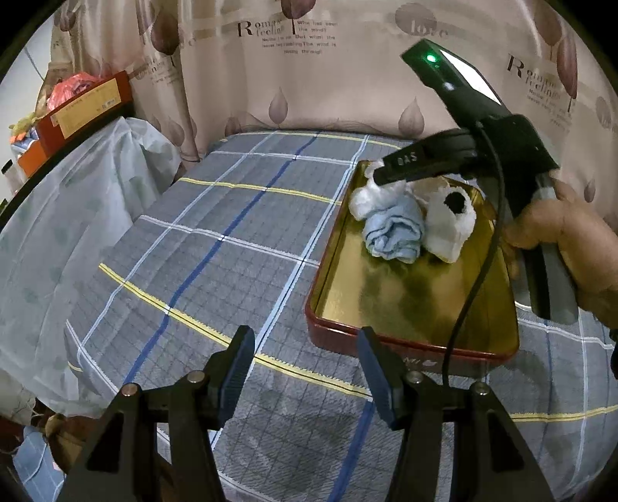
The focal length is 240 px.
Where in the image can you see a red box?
(85,108)

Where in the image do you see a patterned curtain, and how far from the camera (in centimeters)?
(309,77), 37.6 centimeters

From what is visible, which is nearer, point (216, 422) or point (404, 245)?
point (216, 422)

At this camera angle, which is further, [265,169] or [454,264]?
[265,169]

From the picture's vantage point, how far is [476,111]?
88 mm

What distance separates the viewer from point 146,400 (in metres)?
0.062

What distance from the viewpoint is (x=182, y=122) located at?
1.477ft

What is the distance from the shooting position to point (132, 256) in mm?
276

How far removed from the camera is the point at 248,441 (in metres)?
0.139

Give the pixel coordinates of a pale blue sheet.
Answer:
(58, 216)

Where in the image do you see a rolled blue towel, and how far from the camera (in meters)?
(394, 232), 0.224 meters

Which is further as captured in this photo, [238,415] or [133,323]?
[133,323]

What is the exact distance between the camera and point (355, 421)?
147 mm

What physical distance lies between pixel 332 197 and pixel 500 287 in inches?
9.38

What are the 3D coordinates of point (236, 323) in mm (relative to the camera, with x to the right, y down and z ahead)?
(-63, 53, 208)

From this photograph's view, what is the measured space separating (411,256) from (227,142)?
487mm

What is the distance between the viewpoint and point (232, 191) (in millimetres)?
346

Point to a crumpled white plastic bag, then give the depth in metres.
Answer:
(367, 199), 0.241 metres

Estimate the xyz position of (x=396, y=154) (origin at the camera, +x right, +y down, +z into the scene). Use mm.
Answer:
(64, -78, 145)

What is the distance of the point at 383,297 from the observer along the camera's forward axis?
214mm

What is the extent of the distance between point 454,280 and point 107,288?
431 mm

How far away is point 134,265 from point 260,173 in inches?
9.64
